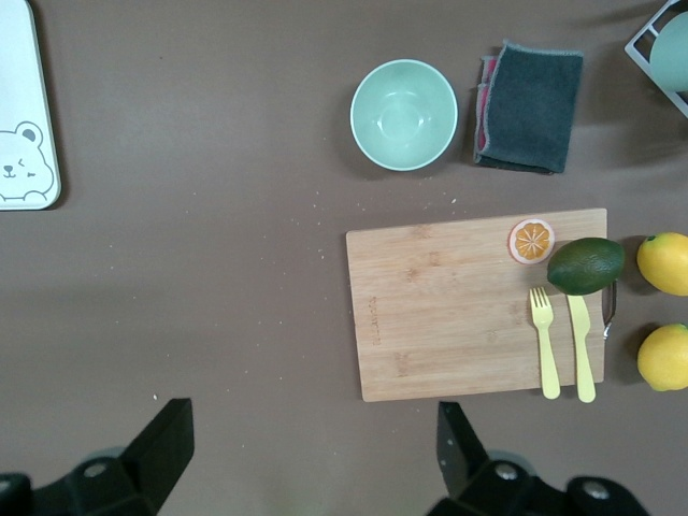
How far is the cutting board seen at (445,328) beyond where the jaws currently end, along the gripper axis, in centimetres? 38.0 cm.
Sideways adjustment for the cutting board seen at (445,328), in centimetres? Right: 14.5 cm.
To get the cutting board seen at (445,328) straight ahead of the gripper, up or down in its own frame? Down.
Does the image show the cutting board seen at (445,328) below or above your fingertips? Above.
